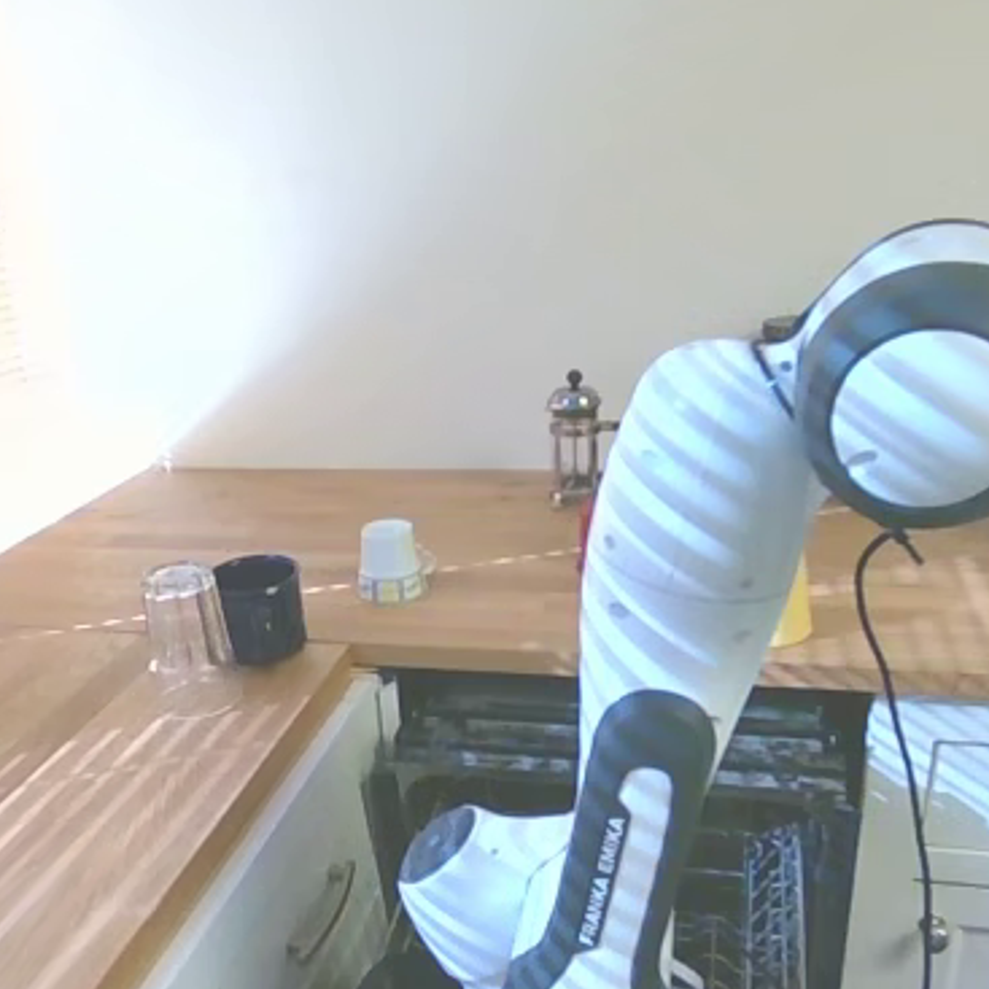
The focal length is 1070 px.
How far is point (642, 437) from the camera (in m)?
0.58
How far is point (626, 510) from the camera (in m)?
0.59
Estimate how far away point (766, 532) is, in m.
0.56
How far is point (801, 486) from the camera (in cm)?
55.6
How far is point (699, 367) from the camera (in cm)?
54.9
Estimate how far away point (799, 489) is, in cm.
55.5
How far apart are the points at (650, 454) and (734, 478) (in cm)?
4.7
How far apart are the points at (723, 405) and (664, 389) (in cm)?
3.8
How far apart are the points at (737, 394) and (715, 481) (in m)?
0.04
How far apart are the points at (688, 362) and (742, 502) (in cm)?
7.9
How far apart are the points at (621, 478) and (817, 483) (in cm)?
10.4
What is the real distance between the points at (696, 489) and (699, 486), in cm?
0.2
